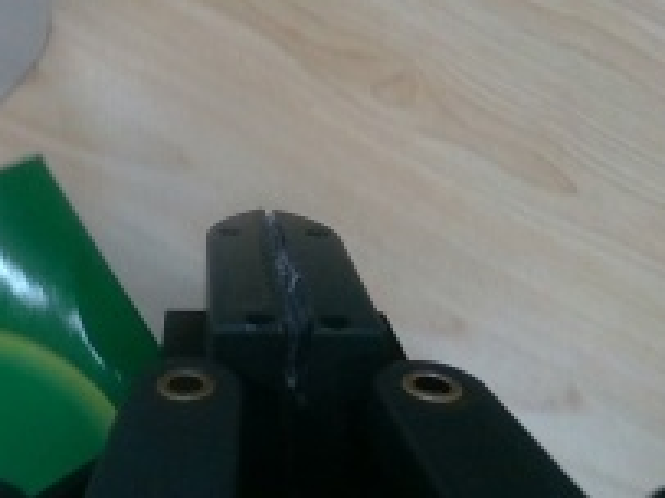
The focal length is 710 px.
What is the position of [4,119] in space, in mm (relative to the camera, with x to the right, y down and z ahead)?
(-89, -35, 181)

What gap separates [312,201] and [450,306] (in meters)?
0.045

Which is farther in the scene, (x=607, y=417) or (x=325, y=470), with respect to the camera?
(x=607, y=417)

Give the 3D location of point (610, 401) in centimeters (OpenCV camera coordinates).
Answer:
(6.9, 3.8, 19.7)

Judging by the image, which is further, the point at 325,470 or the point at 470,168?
the point at 470,168

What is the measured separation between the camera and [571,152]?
22.6 centimetres

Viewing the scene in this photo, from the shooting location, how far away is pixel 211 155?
0.635 feet

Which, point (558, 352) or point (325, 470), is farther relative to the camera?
point (558, 352)

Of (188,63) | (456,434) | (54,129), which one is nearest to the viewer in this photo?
(456,434)

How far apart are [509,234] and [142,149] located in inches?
4.08

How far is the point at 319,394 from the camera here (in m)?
0.081

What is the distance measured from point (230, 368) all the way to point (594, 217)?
6.43 inches

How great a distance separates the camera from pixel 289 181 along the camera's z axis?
197mm

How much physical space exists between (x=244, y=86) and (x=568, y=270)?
103 millimetres

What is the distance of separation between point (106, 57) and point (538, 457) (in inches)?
6.73

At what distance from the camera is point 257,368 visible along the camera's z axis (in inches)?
3.19

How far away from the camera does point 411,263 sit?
0.645 feet

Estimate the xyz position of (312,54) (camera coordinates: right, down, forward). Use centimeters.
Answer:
(-0.7, -5.9, 21.7)

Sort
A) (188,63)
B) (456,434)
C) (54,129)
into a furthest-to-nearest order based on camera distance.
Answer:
(188,63), (54,129), (456,434)

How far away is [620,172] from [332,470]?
17.4 cm

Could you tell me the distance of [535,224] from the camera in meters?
0.212

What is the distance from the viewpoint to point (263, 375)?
0.266 ft

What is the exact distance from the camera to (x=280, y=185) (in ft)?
0.643
